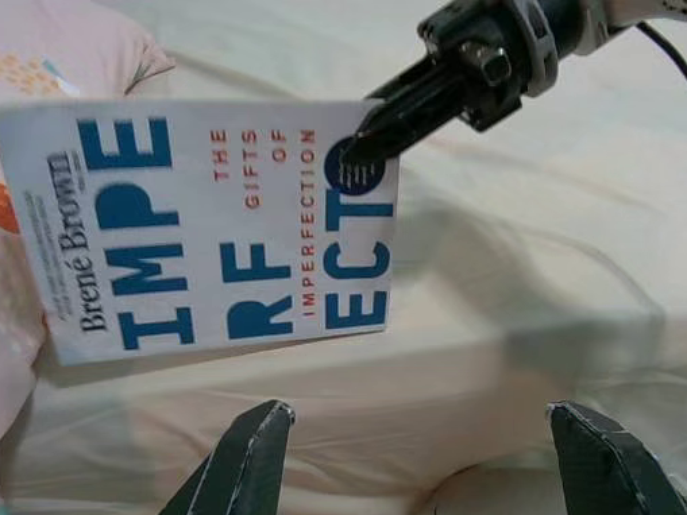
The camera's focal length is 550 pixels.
Input: Depth reading at the book cover @ <211, 228>, in meters? Roughly is fine. Format: JSON
Output: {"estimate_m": 0.28}
Input: I'm wondering whether the book cover @ <211, 228> is less wide than 0.081 meters. Format: JSON
Output: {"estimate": false}
Input: What's the real length of the book cover @ <211, 228>, longest dimension, in meters? Roughly is fine. Format: JSON
Output: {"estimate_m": 0.18}
